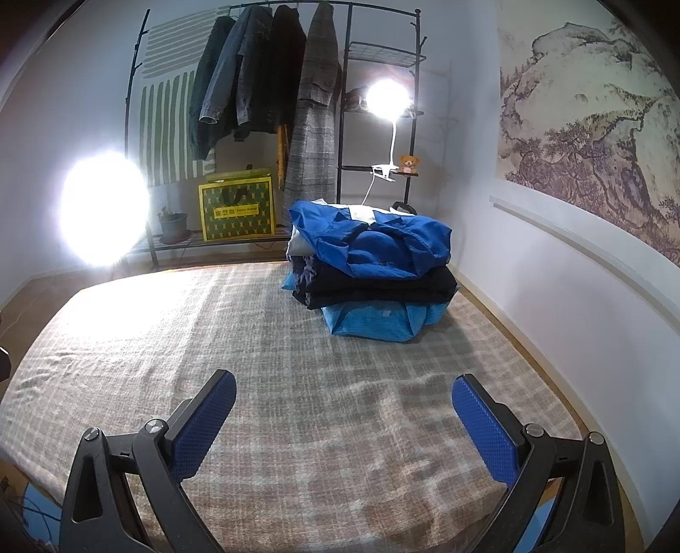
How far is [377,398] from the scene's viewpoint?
1.058ft

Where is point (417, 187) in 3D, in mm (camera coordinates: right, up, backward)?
(512, 703, -1567)

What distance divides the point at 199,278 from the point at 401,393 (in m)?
0.544

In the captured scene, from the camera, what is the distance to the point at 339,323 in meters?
0.428

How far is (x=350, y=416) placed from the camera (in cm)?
29.8

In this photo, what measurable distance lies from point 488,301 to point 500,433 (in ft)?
4.093

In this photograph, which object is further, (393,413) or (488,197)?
(488,197)

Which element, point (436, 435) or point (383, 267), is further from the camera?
point (383, 267)

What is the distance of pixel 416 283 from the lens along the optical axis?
408 mm

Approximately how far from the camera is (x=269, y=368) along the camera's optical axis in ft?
1.188

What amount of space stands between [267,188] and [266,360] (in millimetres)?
921

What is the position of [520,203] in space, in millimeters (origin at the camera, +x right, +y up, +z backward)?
(729, 370, -831)

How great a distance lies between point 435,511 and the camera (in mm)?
182

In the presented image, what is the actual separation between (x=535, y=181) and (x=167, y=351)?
1.208m

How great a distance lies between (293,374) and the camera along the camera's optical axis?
0.358 metres

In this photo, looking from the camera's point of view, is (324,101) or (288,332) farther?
(324,101)

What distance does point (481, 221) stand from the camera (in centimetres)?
113.2
